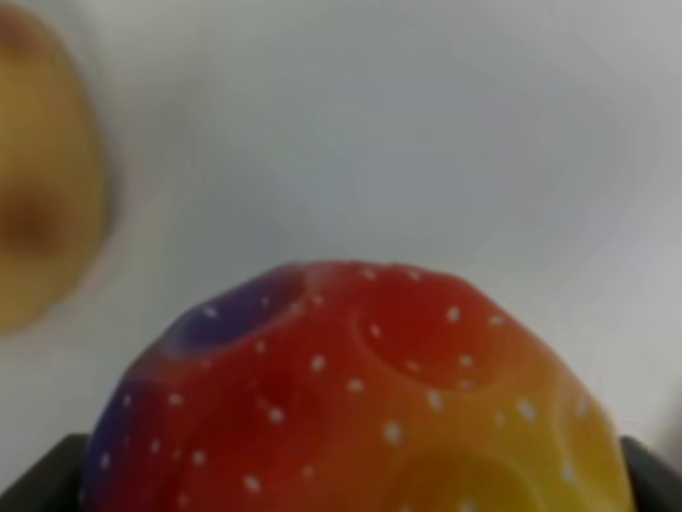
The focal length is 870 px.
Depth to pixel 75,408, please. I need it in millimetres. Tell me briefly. I'd say 205 millimetres.
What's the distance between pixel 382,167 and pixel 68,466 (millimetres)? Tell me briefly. Straight line: 125 millimetres.
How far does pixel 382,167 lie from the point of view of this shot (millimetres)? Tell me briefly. 211 millimetres.
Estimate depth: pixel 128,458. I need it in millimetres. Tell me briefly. I'd say 89 millimetres.
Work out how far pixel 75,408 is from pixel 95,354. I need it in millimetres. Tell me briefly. About 13 millimetres.
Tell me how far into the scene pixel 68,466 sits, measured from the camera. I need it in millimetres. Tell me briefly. Close to 103 millimetres.
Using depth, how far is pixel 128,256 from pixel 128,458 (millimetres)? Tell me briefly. About 126 millimetres apart.
